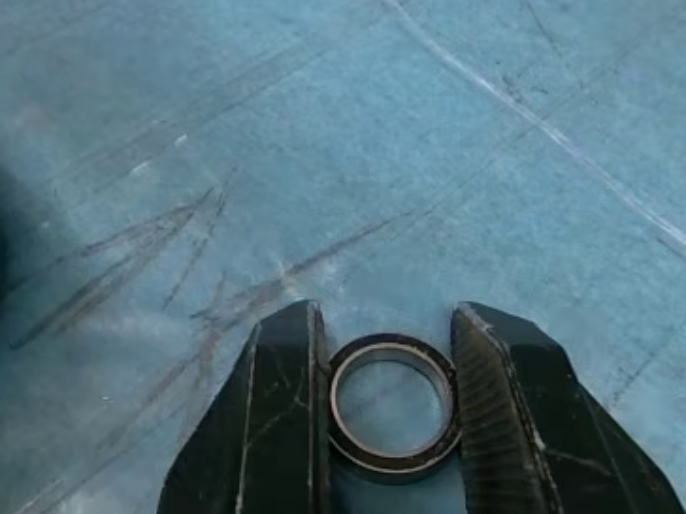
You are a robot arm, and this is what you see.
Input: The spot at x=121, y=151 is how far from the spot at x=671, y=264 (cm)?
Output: approx. 9.0 centimetres
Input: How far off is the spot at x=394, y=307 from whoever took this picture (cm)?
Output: approx. 10.9 centimetres
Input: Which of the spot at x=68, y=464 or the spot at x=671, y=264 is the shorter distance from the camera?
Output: the spot at x=68, y=464
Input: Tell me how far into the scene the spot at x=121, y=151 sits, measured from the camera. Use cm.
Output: approx. 12.1 centimetres
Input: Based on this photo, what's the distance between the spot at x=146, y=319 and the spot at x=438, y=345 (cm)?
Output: approx. 4.2 centimetres
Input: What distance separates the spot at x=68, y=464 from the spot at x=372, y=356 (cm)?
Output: approx. 4.3 centimetres
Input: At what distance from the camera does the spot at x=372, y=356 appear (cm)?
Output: approx. 10.5 centimetres
